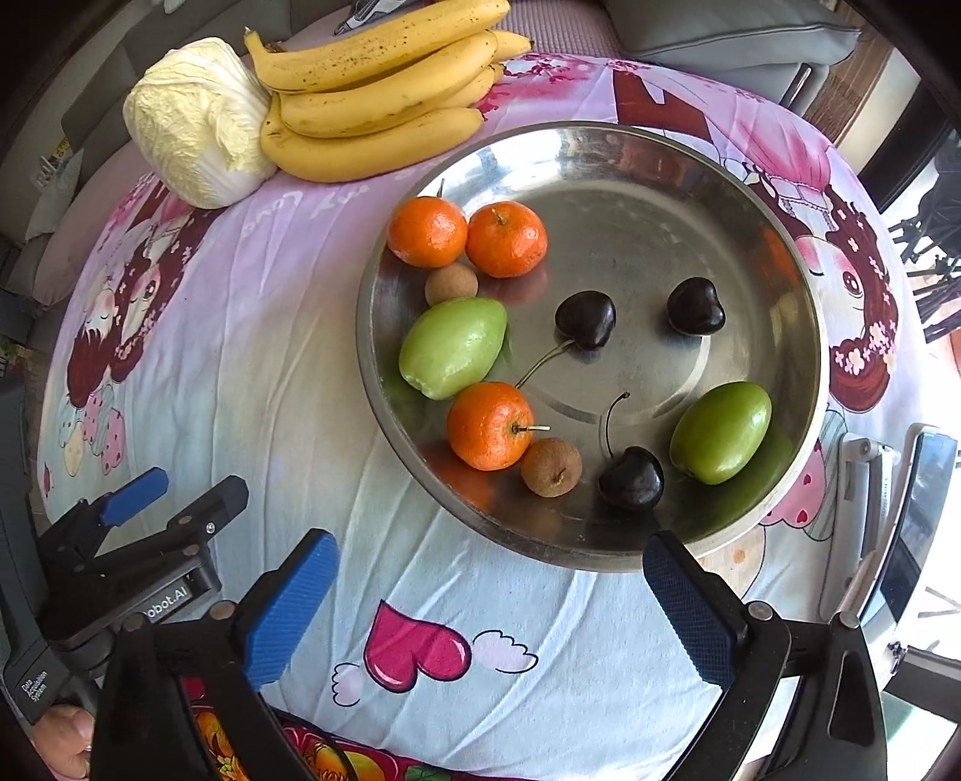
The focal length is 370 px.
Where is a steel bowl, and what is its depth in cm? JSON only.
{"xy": [638, 215], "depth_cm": 18.0}
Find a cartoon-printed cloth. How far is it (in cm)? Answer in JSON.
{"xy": [205, 356], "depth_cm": 20.5}
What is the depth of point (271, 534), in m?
0.175
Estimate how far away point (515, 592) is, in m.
0.156
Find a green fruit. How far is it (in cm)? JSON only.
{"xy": [448, 351], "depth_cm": 14.8}
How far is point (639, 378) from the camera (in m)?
0.168
